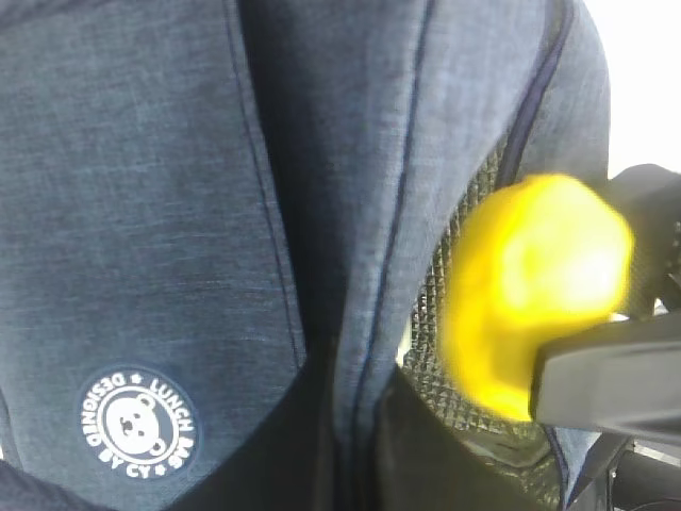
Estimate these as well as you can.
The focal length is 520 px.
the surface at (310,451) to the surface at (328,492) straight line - 0.9 cm
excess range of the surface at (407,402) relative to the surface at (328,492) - 2.2 cm
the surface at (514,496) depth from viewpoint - 6.4 cm
